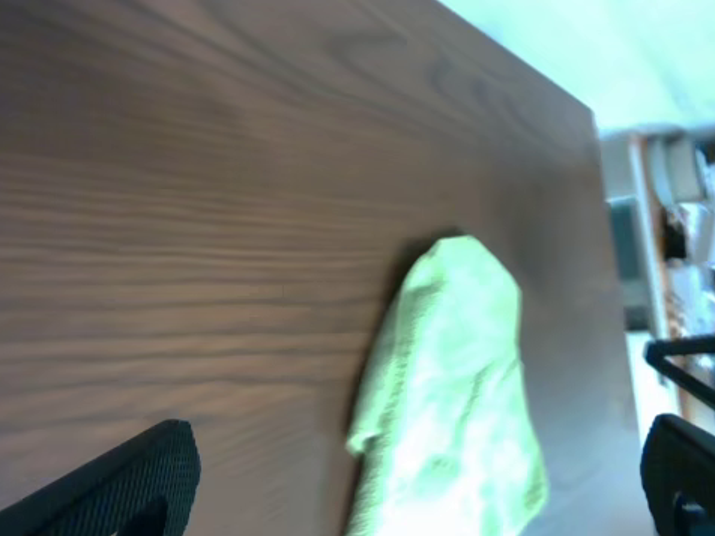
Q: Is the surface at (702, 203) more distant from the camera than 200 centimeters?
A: no
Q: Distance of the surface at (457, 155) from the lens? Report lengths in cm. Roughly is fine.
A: 49 centimeters
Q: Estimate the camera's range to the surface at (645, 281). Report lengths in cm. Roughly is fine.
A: 106 centimeters
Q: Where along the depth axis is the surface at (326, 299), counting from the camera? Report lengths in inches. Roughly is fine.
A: 13 inches
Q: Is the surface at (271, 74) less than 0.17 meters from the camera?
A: no
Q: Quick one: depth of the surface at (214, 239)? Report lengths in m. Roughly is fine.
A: 0.28 meters
